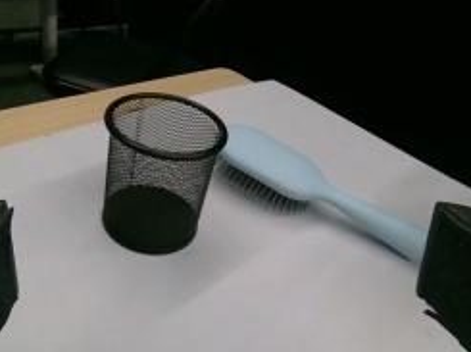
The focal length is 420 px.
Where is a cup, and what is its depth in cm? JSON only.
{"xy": [168, 133], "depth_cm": 35.2}
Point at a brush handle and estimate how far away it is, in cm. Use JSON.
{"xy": [395, 231], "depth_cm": 38.2}
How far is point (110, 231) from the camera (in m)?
0.34
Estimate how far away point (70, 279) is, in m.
0.30
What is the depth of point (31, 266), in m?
0.31
